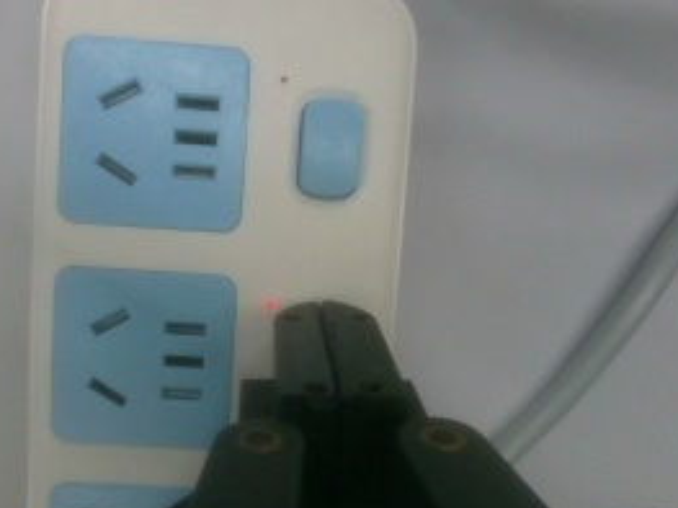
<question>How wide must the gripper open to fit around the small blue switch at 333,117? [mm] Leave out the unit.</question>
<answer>12</answer>
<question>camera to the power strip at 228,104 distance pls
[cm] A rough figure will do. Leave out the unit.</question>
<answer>10</answer>
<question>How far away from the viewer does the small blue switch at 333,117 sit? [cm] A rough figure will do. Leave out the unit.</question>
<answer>10</answer>
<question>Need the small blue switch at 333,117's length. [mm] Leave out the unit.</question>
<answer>19</answer>
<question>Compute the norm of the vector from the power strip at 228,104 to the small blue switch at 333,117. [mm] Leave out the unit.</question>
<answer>20</answer>
